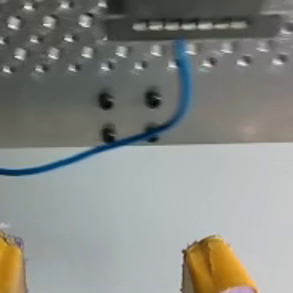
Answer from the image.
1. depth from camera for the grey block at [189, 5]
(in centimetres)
25.9
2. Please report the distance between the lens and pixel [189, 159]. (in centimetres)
65.5
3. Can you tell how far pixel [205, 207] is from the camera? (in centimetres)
62.6
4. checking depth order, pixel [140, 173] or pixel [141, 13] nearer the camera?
pixel [141, 13]
